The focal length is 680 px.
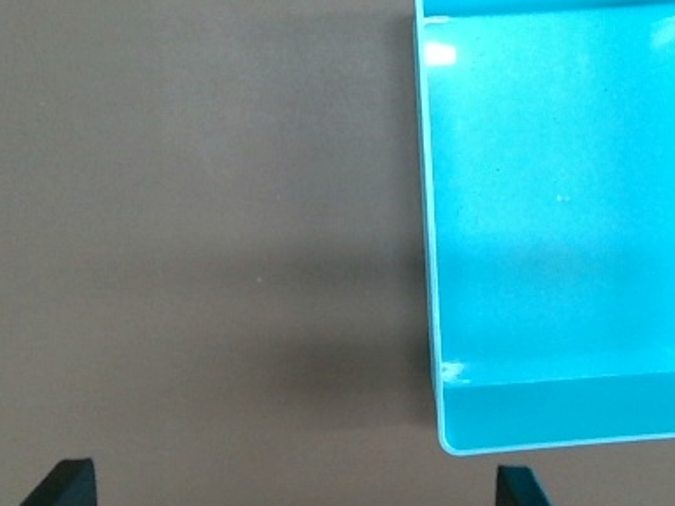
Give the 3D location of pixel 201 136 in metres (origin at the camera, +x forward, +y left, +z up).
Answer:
(0.532, 0.106, 0.092)

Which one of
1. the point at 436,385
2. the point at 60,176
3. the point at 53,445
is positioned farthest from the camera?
the point at 53,445

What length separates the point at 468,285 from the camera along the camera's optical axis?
0.55m

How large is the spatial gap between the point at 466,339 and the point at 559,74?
0.22m

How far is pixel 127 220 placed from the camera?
21.36 inches

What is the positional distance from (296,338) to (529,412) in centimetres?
19.2

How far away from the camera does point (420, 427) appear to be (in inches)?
22.49

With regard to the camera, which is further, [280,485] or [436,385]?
[280,485]

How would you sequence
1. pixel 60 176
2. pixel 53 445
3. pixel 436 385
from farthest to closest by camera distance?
1. pixel 53 445
2. pixel 60 176
3. pixel 436 385

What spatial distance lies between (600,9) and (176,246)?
0.38 metres

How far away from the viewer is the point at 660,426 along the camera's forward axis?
48.4 centimetres

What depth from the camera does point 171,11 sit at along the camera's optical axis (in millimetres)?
517

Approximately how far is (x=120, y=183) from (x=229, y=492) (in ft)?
0.90

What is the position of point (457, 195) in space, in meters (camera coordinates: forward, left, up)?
(0.540, -0.096, 0.046)

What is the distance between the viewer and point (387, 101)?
52.8 cm

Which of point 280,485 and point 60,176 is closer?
point 60,176

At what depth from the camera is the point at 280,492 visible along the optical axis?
580 mm

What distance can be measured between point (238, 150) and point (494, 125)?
20.2cm

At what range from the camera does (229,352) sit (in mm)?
560

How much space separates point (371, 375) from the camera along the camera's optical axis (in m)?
0.56

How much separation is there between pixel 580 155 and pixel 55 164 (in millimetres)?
415

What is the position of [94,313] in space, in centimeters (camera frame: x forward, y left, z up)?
(55.5, 19.7, -4.9)
